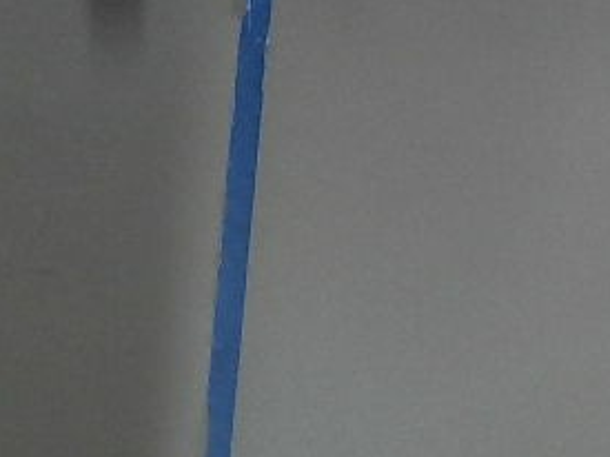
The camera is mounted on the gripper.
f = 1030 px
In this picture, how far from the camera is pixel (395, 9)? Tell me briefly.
Pixel (395, 9) lies at roughly 34.2 cm from the camera.
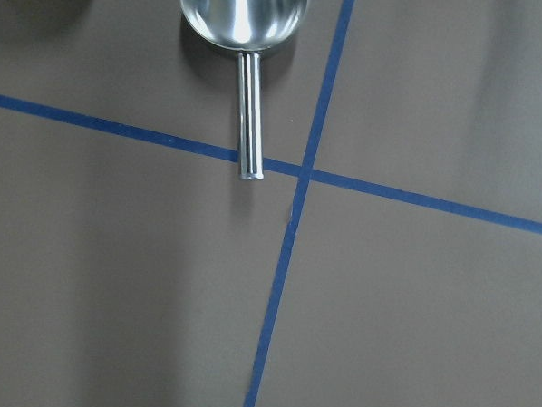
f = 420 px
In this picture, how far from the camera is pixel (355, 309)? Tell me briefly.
Pixel (355, 309) lies at roughly 37.5 cm from the camera.
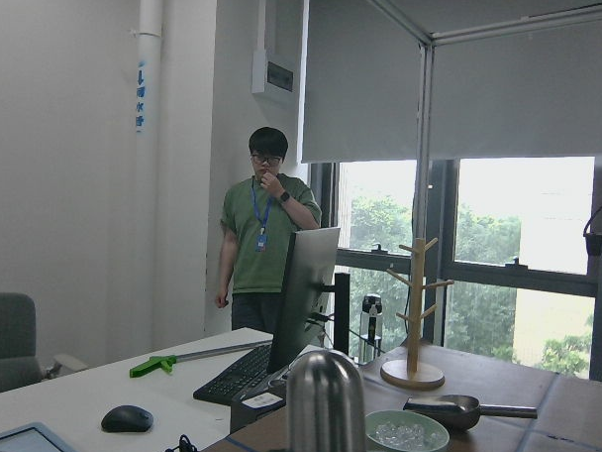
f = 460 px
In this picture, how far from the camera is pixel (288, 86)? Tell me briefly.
Pixel (288, 86) lies at roughly 285.7 cm from the camera.
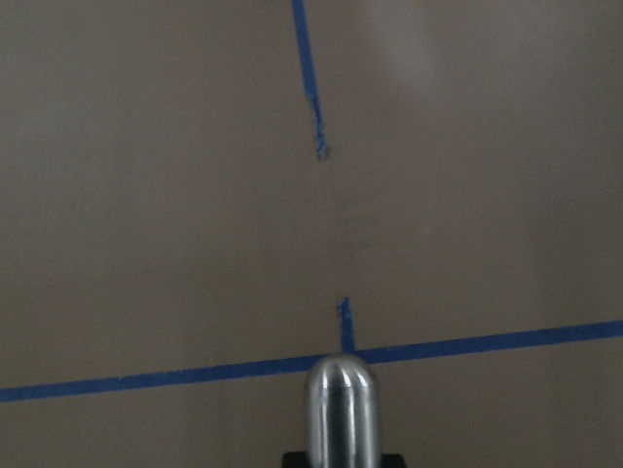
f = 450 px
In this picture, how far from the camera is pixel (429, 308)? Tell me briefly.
Pixel (429, 308) lies at roughly 30.3 cm from the camera.
